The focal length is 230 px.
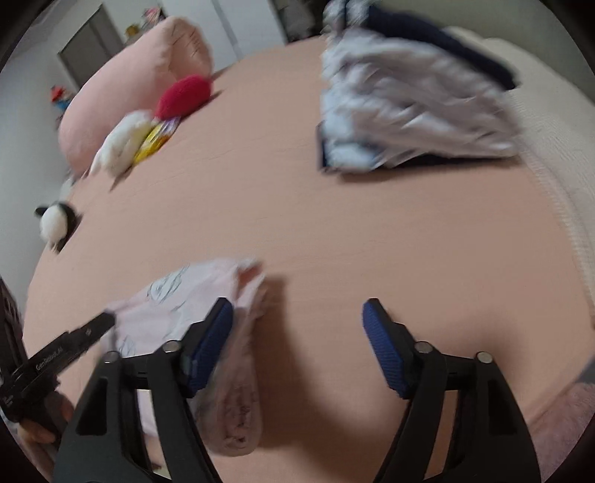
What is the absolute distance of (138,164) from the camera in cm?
48.0

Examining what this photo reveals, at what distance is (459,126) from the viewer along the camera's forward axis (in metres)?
0.17

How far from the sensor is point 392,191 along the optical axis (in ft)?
0.70

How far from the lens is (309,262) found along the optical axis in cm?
19.8

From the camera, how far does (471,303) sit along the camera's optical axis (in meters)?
0.14

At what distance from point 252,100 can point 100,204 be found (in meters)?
0.49

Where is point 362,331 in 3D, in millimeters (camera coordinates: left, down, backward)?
(-49, 62, -157)

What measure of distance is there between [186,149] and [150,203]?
14.4cm

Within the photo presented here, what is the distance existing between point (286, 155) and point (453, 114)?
0.21 m

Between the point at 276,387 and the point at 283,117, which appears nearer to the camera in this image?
the point at 276,387

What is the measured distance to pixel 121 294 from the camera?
24.8cm

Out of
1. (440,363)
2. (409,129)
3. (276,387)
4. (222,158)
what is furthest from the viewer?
(222,158)

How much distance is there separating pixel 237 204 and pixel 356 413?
24.3cm

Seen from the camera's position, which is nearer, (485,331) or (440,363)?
(440,363)

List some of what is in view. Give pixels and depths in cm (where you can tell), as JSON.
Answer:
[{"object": "panda plush", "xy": [55, 222]}, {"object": "cream blanket", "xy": [550, 167]}, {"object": "pink pillow", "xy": [137, 86], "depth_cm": 52.8}]

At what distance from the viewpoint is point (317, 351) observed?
15.7cm

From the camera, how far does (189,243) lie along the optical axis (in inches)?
9.97

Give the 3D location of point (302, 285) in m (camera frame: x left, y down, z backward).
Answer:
(-0.006, 0.032, -0.189)
